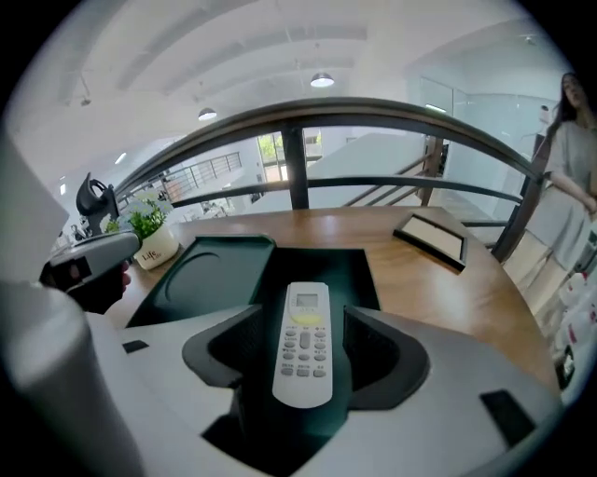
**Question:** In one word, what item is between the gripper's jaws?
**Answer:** Remote

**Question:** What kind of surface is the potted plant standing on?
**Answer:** It is standing on a brown wooden tabletop.

**Question:** Does the dark green container seen at x=363, y=271 lie beyond 10 centimeters of the camera? Reply YES or NO.
**Answer:** YES

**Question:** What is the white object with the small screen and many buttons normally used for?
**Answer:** It is normally used to control an appliance, such as an air conditioner, from a distance.

